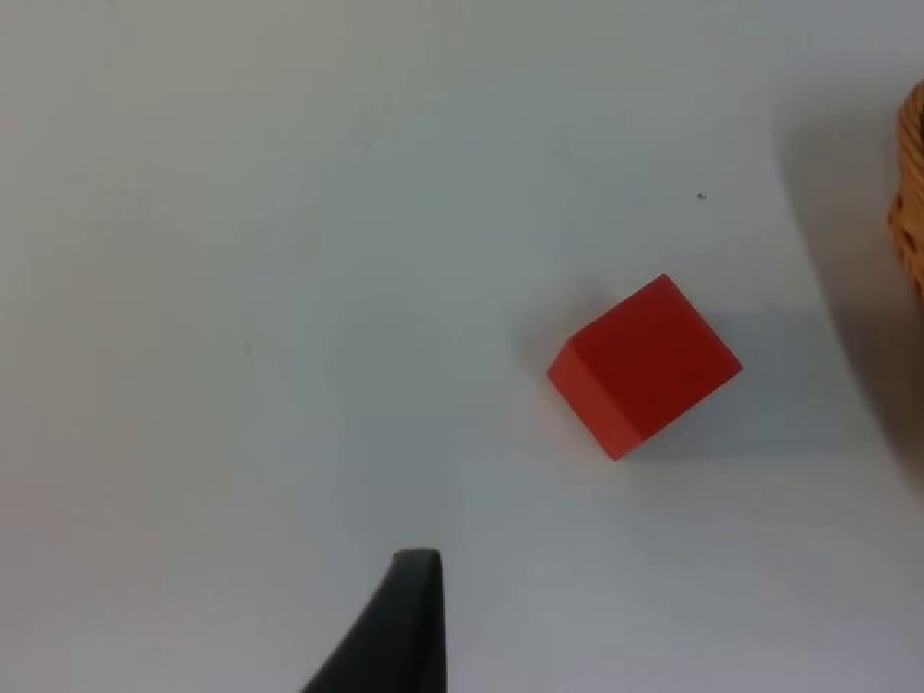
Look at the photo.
Query: would the red cube be more than 30 millimetres across
Result: yep
Query: I want to know how far the red cube is from the camera.
Result: 333 millimetres
